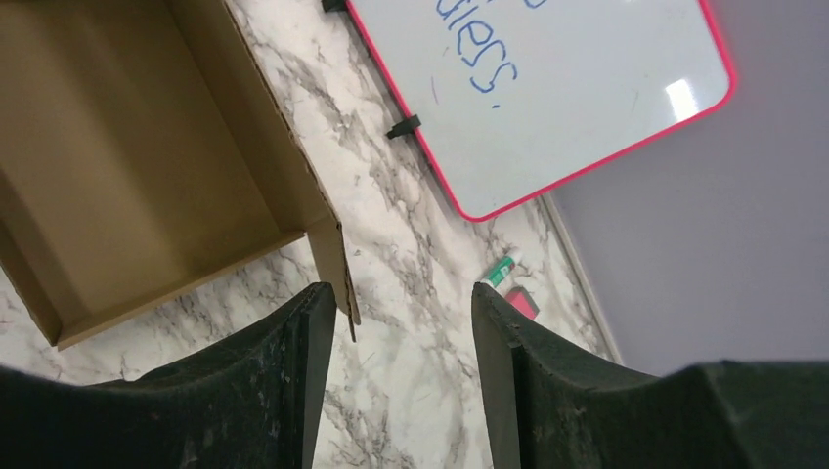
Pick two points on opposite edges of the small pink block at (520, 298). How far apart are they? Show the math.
Actual size ≈ 4.8 cm
Opposite edges: (512, 290), (537, 315)
Apparent size = sqrt((537 - 512)^2 + (315 - 290)^2) = 35 px
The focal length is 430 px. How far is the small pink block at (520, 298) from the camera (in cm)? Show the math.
Distance = focal length * actual size / apparent size = 430 * 4.8 / 35 = 59.0 cm
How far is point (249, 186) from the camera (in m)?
0.397
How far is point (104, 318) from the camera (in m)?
0.315
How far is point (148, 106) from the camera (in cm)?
36.1
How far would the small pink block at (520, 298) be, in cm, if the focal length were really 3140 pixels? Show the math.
Distance = focal length * actual size / apparent size = 3140 * 4.8 / 35 = 430.6 cm
